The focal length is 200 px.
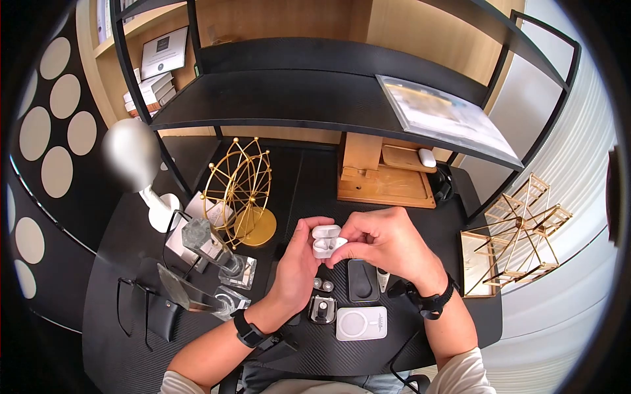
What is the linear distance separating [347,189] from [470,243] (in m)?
0.375

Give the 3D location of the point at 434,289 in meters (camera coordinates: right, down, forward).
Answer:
(0.156, 0.121, 0.209)

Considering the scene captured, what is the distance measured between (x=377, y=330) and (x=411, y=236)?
0.220 metres

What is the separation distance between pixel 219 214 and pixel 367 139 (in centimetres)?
38.7

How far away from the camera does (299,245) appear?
0.801 feet

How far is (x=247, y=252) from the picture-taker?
372 mm

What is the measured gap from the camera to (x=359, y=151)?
46.6cm

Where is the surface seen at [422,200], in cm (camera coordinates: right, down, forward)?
(28.5, 1.1, 48.3)

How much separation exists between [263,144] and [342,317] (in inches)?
20.64

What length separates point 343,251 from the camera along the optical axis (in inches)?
9.85

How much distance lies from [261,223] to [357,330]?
0.295 meters

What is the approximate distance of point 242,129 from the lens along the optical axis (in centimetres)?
64.8

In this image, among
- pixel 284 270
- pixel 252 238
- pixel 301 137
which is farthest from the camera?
pixel 301 137

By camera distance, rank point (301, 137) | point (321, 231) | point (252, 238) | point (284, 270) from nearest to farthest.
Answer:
point (284, 270) → point (321, 231) → point (252, 238) → point (301, 137)

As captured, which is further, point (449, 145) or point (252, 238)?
point (252, 238)

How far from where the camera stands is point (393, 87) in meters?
0.341

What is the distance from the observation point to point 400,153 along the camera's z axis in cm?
49.4

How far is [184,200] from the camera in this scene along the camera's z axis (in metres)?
0.432

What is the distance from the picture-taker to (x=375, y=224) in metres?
0.218

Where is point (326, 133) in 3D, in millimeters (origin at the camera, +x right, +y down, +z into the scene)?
(36, -214, 663)

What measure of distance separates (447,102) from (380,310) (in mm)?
459

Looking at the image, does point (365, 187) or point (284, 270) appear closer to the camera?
point (284, 270)
